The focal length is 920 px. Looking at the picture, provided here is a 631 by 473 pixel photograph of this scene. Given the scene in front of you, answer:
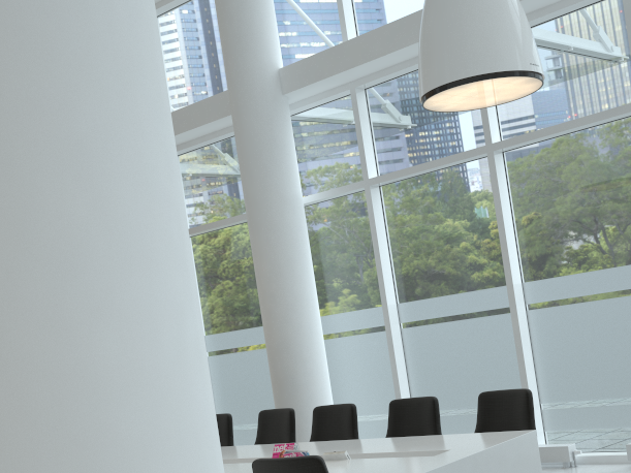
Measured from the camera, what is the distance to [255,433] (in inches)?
455

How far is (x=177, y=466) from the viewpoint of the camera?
1.83 metres

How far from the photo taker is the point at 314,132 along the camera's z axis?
10879mm

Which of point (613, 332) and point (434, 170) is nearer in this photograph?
point (613, 332)

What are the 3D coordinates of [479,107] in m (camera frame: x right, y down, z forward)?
(1.23, -0.96, 6.96)

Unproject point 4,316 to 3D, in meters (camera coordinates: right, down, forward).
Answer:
(-0.58, 0.15, 1.74)

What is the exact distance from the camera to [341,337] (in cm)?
1065

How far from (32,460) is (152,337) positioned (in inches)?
13.0

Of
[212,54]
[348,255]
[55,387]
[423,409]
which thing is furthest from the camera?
[212,54]

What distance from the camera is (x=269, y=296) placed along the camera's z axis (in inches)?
399

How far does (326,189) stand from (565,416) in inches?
151

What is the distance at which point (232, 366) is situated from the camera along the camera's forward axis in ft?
38.7

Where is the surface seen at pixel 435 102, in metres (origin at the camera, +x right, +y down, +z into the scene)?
(0.85, -0.94, 6.60)

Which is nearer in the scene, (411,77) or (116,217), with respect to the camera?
(116,217)

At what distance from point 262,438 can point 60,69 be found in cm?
679

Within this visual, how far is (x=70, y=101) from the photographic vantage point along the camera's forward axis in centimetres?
184

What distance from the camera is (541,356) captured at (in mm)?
8928

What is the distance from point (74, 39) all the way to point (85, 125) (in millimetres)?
170

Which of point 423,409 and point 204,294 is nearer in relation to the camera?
point 423,409

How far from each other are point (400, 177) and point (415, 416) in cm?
340

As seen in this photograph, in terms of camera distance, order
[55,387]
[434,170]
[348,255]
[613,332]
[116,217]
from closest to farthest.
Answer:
[55,387], [116,217], [613,332], [434,170], [348,255]

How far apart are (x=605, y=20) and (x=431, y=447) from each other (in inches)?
182

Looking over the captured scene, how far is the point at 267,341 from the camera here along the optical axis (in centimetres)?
1018
